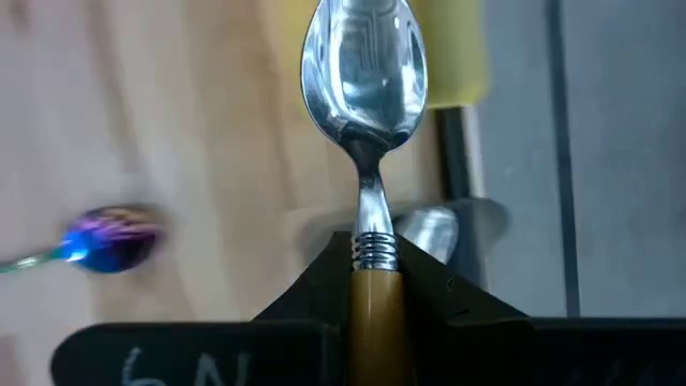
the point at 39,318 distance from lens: 22 centimeters.
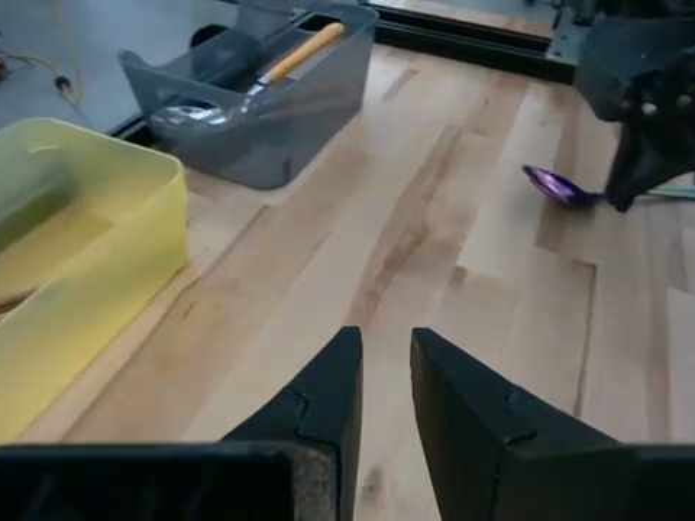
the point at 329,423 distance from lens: 6 centimeters.
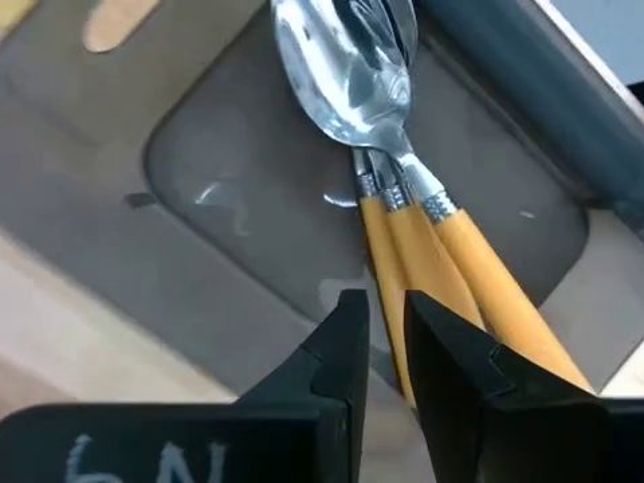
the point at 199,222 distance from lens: 18 centimeters.
